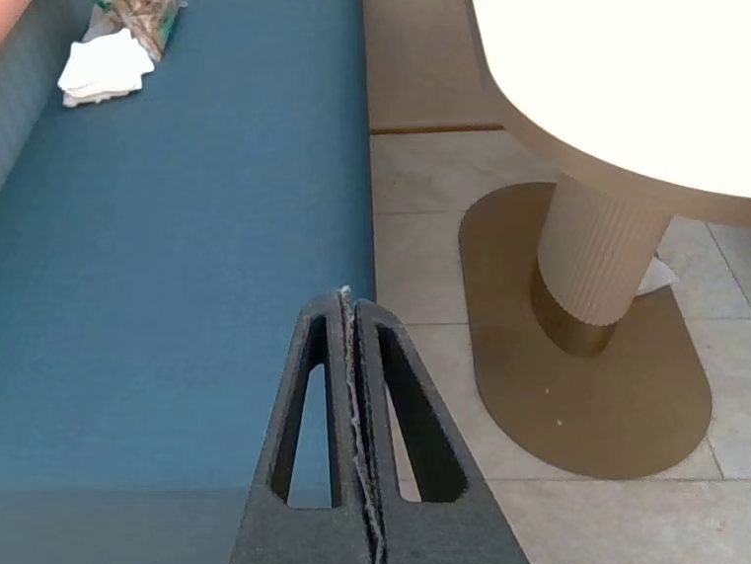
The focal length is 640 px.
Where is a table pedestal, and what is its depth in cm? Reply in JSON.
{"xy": [592, 384], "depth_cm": 106.2}
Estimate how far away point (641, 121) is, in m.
0.349
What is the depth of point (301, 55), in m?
0.974
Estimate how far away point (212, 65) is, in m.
0.982
